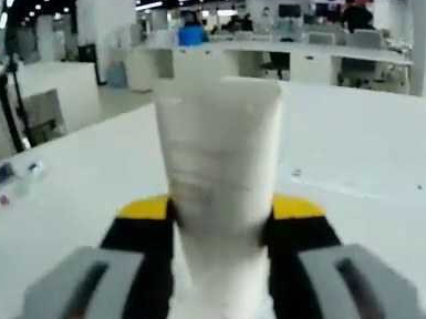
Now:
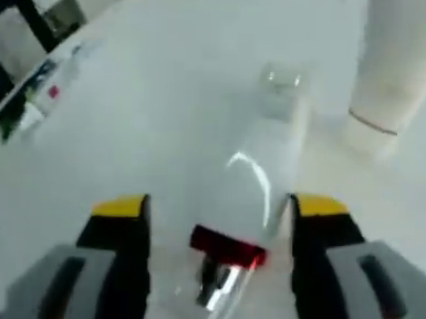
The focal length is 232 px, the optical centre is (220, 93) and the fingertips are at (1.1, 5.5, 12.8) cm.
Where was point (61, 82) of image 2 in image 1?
[12, 194]
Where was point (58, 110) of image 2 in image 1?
[5, 216]
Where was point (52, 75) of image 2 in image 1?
[5, 185]
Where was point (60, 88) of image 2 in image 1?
[10, 199]
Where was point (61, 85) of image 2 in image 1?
[11, 197]
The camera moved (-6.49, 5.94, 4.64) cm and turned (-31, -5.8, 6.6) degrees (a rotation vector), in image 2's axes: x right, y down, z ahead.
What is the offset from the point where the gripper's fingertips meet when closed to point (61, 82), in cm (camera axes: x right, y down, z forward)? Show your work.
In image 1: (12, 194)
Lens distortion: too large to triangulate
Depth ≈ 25.6 cm
Right of the camera ≈ -21.1 cm
Down from the camera ≈ -1.4 cm
Offset = (right, down, depth) - fingertips = (-21.1, -1.4, 25.6) - (1.1, 5.5, 12.8) = (-22.2, -6.9, 12.8) cm
Is that point where the fingertips would close? no
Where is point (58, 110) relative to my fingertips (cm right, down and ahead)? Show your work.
In image 1: (5, 216)
Lens distortion: too large to triangulate
Depth ≈ 23.5 cm
Right of the camera ≈ -20.0 cm
Down from the camera ≈ 2.1 cm
Offset = (right, down, depth) - fingertips = (-20.0, 2.1, 23.5) - (1.1, 5.5, 12.8) = (-21.1, -3.4, 10.7) cm
Is that point where the fingertips would close? no
